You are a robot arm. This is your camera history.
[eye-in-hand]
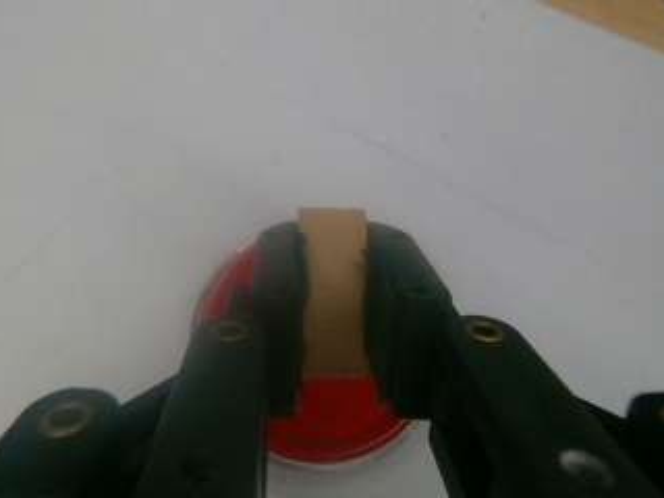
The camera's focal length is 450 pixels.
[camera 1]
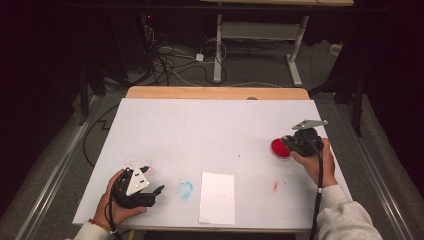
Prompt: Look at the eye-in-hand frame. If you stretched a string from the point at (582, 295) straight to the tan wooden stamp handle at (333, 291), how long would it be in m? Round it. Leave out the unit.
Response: 0.13

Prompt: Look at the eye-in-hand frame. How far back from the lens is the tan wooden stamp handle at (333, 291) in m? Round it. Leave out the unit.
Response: 0.09

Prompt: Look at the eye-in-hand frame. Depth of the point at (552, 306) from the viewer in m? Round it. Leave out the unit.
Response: 0.18

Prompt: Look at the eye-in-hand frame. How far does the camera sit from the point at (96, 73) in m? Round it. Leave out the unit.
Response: 0.19

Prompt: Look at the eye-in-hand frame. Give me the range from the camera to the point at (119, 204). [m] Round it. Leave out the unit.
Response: 0.17

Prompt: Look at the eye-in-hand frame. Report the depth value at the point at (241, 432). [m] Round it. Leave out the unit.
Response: 0.05

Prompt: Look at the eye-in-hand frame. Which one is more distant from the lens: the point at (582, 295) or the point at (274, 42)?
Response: point at (274, 42)

